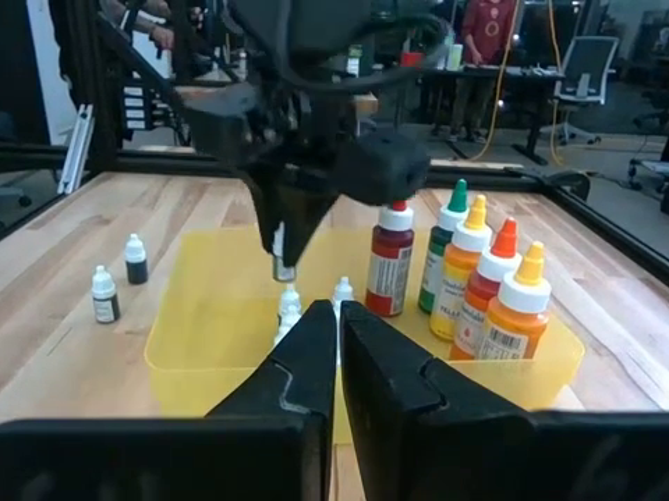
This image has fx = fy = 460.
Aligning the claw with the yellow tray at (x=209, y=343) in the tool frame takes 8.3 cm to the left and 14.1 cm down.
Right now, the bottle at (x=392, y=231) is 26.7 cm from the gripper tips.
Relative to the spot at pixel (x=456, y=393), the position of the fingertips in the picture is higher.
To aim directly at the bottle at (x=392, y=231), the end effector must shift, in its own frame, down.
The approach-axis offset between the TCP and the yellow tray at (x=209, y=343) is 21.4 cm.
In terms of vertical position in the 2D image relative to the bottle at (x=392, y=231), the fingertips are further down.
